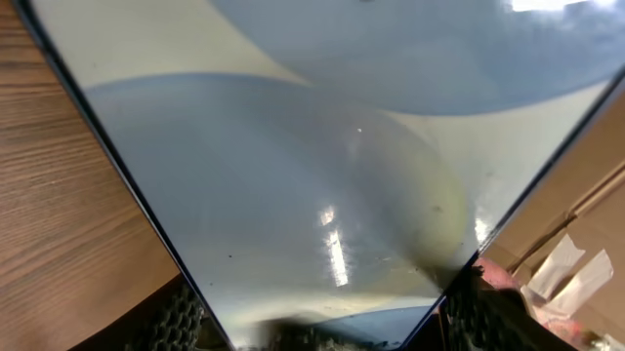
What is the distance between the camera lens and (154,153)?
6.1 cm

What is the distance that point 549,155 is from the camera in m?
0.064

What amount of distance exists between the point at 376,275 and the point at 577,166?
31.93 inches

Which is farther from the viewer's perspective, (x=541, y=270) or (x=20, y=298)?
(x=541, y=270)

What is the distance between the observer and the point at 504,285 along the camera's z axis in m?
0.853

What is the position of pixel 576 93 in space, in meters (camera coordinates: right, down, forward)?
(0.047, -0.015, 0.056)

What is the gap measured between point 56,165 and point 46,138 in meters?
0.020

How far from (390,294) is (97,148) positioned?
205 millimetres

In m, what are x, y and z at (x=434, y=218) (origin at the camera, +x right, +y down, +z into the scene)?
(0.028, 0.010, 0.073)

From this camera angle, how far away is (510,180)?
2.62 inches

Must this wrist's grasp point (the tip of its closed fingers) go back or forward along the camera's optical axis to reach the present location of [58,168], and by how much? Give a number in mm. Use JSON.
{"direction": "forward", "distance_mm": 96}

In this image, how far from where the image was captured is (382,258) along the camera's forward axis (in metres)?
0.082

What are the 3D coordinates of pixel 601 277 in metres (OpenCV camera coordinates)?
(0.658, 0.232, 0.719)

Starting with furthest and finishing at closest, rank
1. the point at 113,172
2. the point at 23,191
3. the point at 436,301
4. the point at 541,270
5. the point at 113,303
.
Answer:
the point at 541,270
the point at 113,303
the point at 113,172
the point at 23,191
the point at 436,301

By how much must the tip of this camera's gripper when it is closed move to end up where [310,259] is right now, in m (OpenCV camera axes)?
(0.000, -0.012, -0.013)

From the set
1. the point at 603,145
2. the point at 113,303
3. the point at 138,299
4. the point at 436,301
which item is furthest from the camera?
the point at 603,145

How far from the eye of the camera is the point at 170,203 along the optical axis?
0.069 m

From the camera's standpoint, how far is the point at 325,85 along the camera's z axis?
0.182 feet

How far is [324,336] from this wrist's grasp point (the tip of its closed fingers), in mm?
24

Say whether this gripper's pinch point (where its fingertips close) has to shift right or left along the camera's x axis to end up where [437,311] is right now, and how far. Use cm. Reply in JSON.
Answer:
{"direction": "right", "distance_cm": 3.9}

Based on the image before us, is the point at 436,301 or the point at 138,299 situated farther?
the point at 138,299

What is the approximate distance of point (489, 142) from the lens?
6.2 cm

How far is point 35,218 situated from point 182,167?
205mm

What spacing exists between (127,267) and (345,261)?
294 millimetres

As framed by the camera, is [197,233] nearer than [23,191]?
Yes

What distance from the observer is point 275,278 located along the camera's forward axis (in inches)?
3.42

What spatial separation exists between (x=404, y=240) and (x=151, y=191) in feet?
0.192
